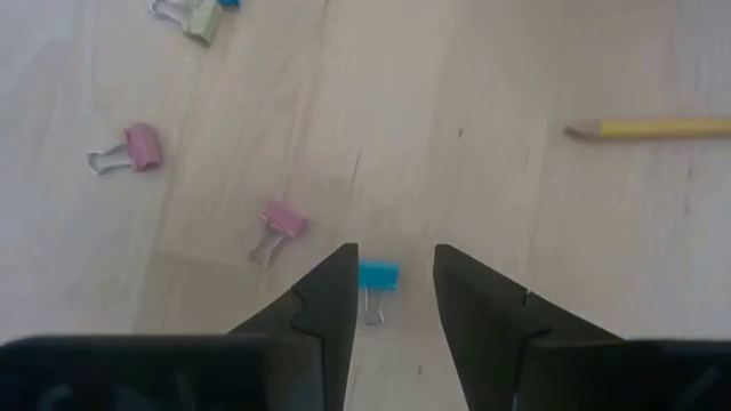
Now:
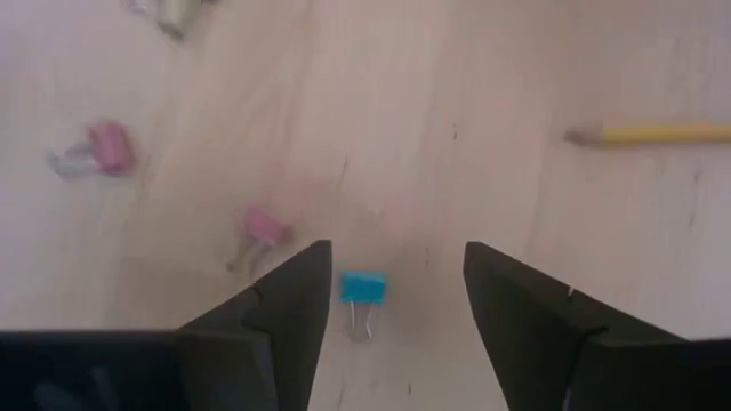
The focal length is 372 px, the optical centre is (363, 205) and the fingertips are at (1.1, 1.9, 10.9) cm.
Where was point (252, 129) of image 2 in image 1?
[271, 130]
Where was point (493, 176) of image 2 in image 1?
[496, 172]
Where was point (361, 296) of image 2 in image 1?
[374, 282]
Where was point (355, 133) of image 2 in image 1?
[366, 132]
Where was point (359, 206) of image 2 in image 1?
[371, 200]
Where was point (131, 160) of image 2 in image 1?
[162, 158]
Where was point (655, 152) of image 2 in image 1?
[651, 146]
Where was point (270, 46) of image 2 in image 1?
[286, 52]
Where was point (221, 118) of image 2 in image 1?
[242, 119]
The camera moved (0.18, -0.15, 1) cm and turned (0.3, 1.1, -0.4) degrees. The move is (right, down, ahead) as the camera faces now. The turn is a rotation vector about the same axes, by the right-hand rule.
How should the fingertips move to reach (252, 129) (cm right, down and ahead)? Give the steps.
In image 1: (271, 130)
Lens distortion: small
Corrected for the turn = (271, 130) rotated by (-0.3, -1.1, 0.4) degrees = (264, 131)
Shift in x = 264 − 252 = 12 px
Pixels from centre = 264 − 363 = -99 px
Depth = (focal length × move right − pixels from centre × move ahead) ÷ shift = (372 × 0.18 − (-99) × 1) ÷ 12 = (66.96 − (-99)) ÷ 12 = 165.96 ÷ 12 = 13.8 cm
Right of the camera = (x − centre x) × depth ÷ focal length = (252 − 363) × 13.8 ÷ 372 = -4.1 cm
Down from the camera = (y − centre y) × depth ÷ focal length = (129 − 205) × 13.8 ÷ 372 = -2.8 cm
Offset = (right, down, depth) − fingertips = (-4.1, -2.8, 13.8) − (1.1, 1.9, 10.9) = (-5.2, -4.7, 2.9) cm
Between the fingers? no
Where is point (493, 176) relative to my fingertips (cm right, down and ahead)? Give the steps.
In image 1: (496, 172)
Lens distortion: small
Corrected for the turn = (496, 172) rotated by (-0.3, -1.1, 0.4) degrees = (488, 175)
Shift in x = 488 − 493 = -5 px, too small to triangulate
Depth by eye ≈ 13.7 cm
Right of the camera = (x − centre x) × depth ÷ focal length = (493 − 363) × 13.7 ÷ 372 = 4.8 cm
Down from the camera = (y − centre y) × depth ÷ focal length = (176 − 205) × 13.7 ÷ 372 = -1.1 cm
Offset = (right, down, depth) − fingertips = (4.8, -1.1, 13.7) − (1.1, 1.9, 10.9) = (3.7, -3.0, 2.8) cm
Between the fingers? no
